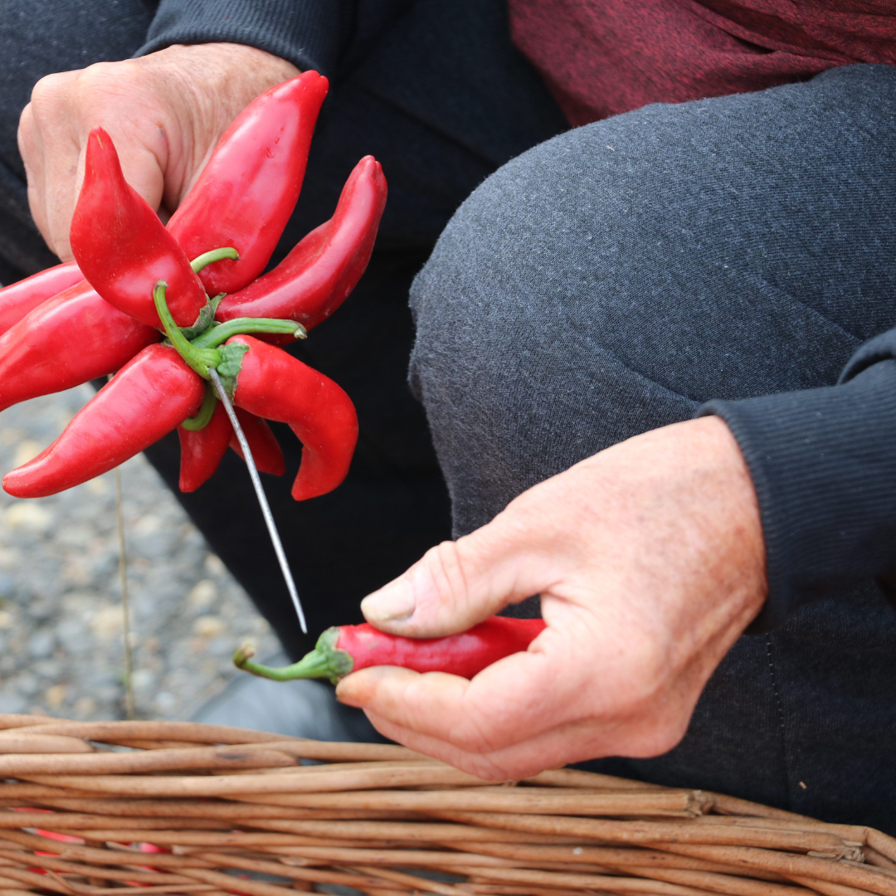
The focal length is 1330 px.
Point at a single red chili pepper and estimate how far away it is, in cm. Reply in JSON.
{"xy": [405, 651], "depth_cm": 42.1}
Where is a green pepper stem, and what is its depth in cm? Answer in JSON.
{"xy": [304, 665], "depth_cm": 42.9}
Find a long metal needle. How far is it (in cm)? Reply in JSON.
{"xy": [260, 497], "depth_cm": 44.5}
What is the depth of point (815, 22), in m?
0.507
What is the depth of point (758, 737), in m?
0.511
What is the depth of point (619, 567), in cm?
38.0
